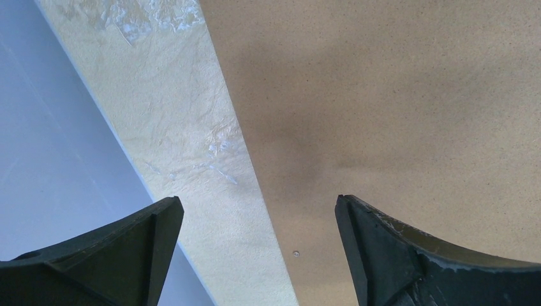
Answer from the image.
farther from viewpoint the surface at (x=59, y=203) vs the surface at (x=338, y=116): the surface at (x=59, y=203)
depth to the surface at (x=120, y=97): 195 millimeters
the surface at (x=224, y=148) camera distance: 191 millimeters
camera depth of the surface at (x=201, y=236): 232 millimeters
estimated depth of the surface at (x=506, y=85): 135 millimeters
the surface at (x=342, y=201) observed depth: 154 millimeters
the surface at (x=224, y=148) / the surface at (x=120, y=97) distance: 85 millimeters
